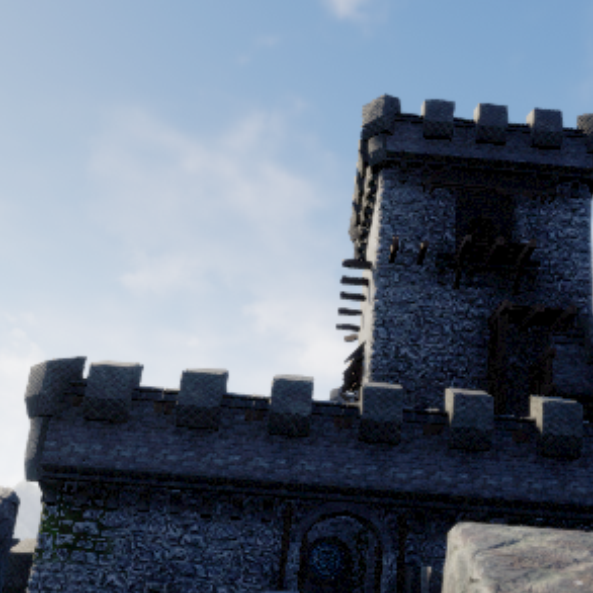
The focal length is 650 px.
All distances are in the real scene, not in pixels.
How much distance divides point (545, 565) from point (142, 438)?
2041cm

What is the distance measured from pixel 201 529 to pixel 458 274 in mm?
15404

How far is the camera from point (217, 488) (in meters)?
20.5

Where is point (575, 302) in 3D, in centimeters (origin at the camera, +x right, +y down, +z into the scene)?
(1244, 42, 2817)

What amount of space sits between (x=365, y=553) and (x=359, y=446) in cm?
1883

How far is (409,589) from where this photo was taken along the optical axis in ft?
58.6

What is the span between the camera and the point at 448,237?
2935 cm

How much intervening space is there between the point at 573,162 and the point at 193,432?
21.5 m

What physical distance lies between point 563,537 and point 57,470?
21102 millimetres

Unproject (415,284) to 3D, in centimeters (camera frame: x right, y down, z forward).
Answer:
(536, -34, 2869)

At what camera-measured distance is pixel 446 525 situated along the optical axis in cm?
2009

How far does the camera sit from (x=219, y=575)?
19.8 m

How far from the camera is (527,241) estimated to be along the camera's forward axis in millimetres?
29190

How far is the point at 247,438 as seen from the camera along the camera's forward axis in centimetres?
2107

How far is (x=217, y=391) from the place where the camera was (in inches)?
835

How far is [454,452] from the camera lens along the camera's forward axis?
20.7 m

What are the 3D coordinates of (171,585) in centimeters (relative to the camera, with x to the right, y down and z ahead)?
(-394, 922, 1964)

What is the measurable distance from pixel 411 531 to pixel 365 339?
1204cm
